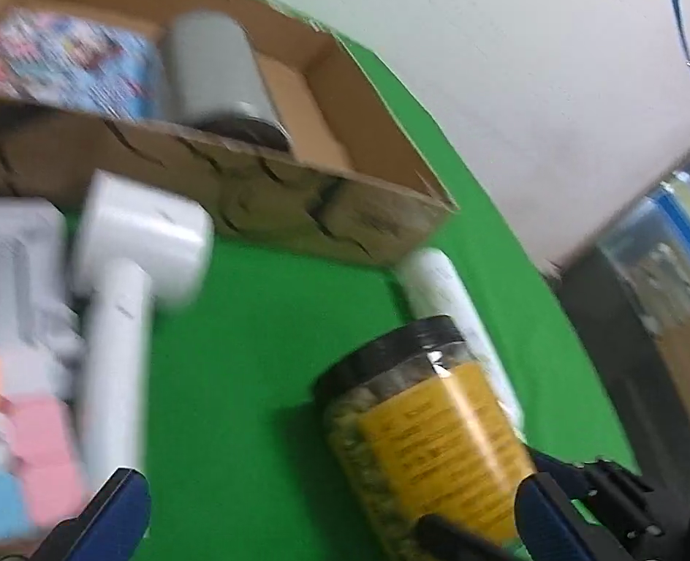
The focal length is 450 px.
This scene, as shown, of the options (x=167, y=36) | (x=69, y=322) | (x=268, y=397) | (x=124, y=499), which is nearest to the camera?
(x=124, y=499)

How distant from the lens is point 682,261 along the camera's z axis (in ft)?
5.37

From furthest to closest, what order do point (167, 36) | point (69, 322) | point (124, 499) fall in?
point (167, 36), point (69, 322), point (124, 499)

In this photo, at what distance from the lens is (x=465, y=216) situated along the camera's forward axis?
1.828ft

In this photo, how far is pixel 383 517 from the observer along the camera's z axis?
0.18 m

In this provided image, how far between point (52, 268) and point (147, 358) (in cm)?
5.8

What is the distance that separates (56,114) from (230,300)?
131 mm

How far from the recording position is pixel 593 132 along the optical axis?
4.567 ft

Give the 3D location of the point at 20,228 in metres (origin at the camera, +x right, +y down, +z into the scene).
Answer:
(-0.137, -0.027, 0.155)

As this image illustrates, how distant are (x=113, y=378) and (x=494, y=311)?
1.226 ft

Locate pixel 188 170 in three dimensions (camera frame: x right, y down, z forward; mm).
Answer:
(-73, -54, 201)

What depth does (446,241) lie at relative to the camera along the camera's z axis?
46.4 cm

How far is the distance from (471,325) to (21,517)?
297mm

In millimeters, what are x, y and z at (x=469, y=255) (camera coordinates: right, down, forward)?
(136, -29, 480)

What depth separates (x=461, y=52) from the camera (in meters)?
1.04

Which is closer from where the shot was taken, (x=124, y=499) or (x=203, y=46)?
(x=124, y=499)

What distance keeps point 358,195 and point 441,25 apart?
94.2 centimetres

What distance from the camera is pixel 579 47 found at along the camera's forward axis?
107.3 cm

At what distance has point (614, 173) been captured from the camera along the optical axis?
1620 mm

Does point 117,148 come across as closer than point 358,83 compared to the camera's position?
Yes

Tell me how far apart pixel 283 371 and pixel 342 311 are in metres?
0.07

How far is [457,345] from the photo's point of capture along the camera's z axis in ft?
0.66

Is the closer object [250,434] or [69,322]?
[69,322]
